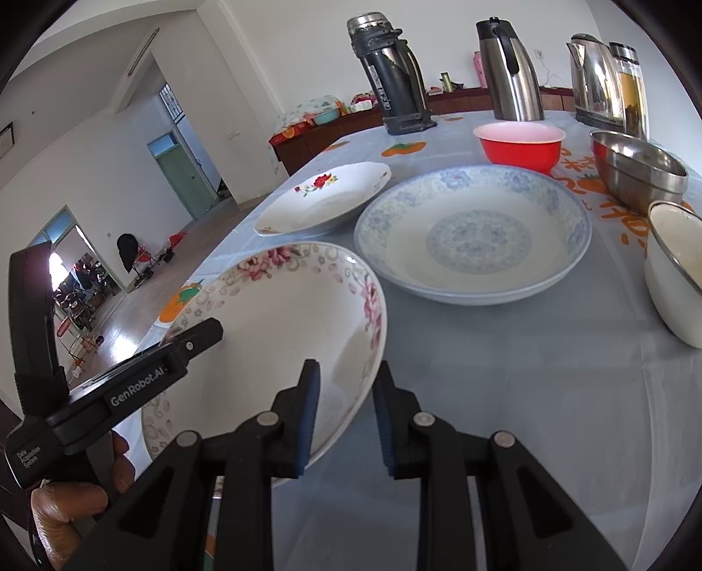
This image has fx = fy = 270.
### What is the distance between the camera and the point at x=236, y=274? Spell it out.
twenty-one centimetres

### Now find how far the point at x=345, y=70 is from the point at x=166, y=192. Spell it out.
four hundred fifty-one centimetres

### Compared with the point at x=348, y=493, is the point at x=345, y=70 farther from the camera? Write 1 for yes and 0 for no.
1

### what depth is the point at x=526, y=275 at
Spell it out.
fourteen centimetres

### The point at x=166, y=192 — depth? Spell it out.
four hundred forty-four centimetres

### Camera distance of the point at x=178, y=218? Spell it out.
four hundred eighty-two centimetres

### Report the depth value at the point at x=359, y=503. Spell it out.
nine centimetres

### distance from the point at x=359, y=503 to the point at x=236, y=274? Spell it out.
nineteen centimetres

